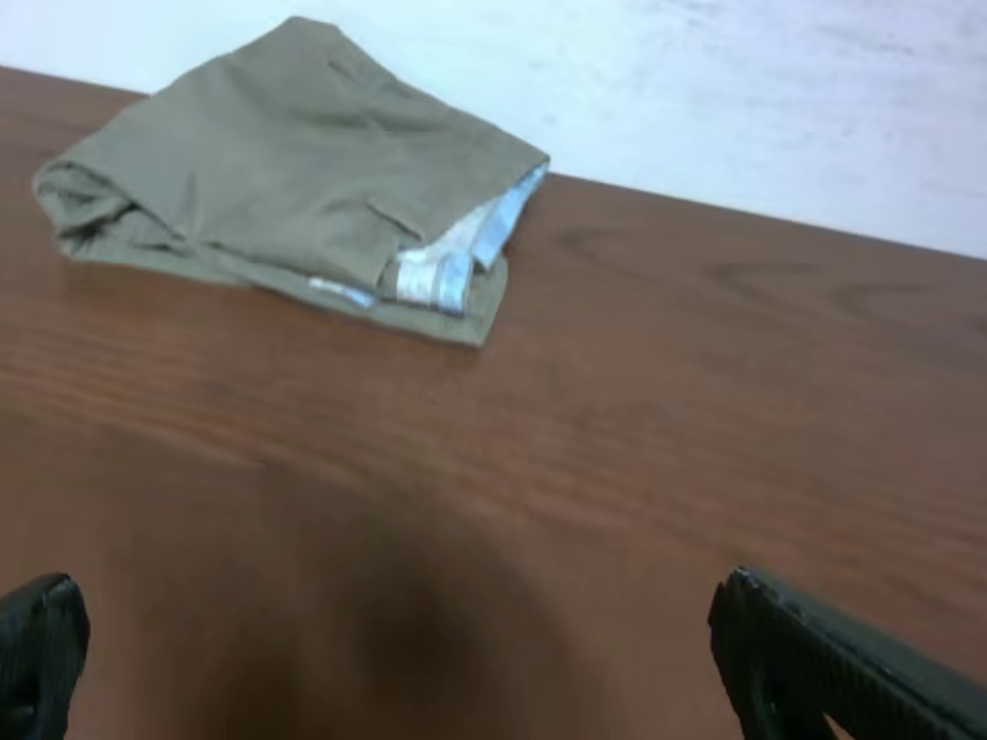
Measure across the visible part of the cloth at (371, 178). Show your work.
Physical span ~ 26.5 cm
Endpoints: (111, 121), (519, 211)
Span in the image = sqrt((519 - 111)**2 + (211 - 121)**2) = 418 px
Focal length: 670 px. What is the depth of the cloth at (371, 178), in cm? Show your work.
Distance from the camera = focal length * physical span / span in the image = 670 * 26.5 / 418 = 42.5 cm
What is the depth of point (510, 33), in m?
0.492
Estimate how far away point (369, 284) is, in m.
0.371
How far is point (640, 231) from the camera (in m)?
0.516
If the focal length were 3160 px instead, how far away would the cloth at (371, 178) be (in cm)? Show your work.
Distance from the camera = focal length * physical span / span in the image = 3160 * 26.5 / 418 = 200.3 cm
